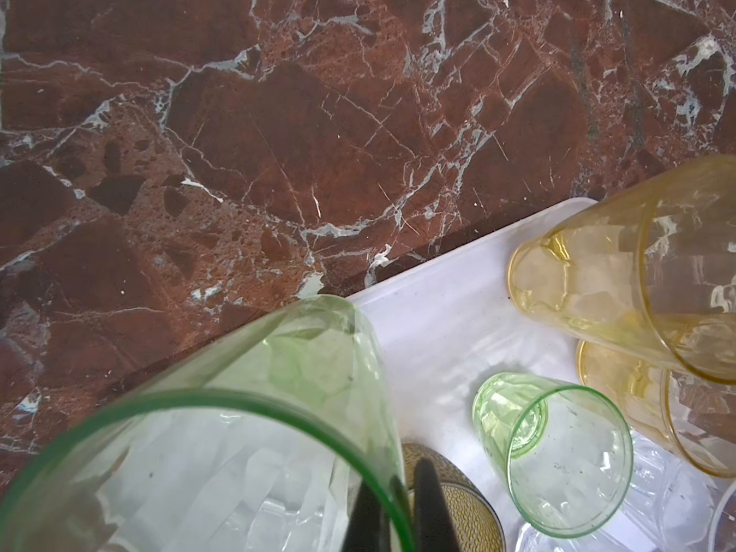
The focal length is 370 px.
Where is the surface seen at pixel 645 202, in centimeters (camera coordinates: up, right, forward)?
(2.6, 10.6, 12.8)

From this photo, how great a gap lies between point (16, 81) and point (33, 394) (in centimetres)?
17.7

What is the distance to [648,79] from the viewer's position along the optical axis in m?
0.280

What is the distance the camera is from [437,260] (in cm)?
24.9

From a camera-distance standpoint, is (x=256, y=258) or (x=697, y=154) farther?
(x=697, y=154)

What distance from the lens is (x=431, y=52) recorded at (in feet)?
0.878

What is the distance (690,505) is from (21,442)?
0.391m

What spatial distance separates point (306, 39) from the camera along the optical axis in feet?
0.857

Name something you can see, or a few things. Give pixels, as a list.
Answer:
- tall green glass [230,456]

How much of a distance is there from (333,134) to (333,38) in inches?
2.54

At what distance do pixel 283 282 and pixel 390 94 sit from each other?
5.77 inches

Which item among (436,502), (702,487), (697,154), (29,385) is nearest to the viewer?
(436,502)

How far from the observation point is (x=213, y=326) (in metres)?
0.251

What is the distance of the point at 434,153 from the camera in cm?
26.5

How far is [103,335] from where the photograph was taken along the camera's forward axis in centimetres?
24.7

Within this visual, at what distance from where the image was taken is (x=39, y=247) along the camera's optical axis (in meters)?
0.246

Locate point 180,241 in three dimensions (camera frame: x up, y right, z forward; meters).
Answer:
(0.021, -0.118, 0.252)

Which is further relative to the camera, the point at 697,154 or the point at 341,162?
the point at 697,154
